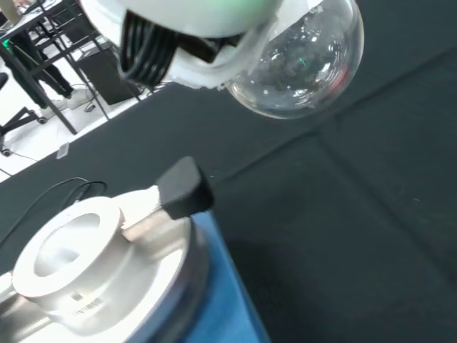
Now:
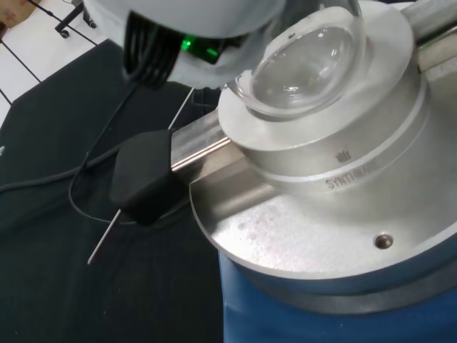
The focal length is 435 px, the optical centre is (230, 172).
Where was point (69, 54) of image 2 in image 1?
out of view
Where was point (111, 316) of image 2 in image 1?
out of view
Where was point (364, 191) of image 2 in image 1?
[94, 317]
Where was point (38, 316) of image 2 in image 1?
out of view
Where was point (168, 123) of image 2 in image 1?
hidden
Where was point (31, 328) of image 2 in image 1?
out of view
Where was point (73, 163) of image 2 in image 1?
out of view
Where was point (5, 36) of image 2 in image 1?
out of view
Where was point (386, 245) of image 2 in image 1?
out of view
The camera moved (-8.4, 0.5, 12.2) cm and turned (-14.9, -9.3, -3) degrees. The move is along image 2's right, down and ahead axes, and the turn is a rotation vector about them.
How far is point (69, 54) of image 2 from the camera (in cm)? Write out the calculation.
Same point in image 1: out of view, so can't triangulate
Depth by eye ≈ 297.9 cm
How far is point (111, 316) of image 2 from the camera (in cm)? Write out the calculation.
Same point in image 1: out of view, so can't triangulate
Depth by eye ≈ 31.2 cm
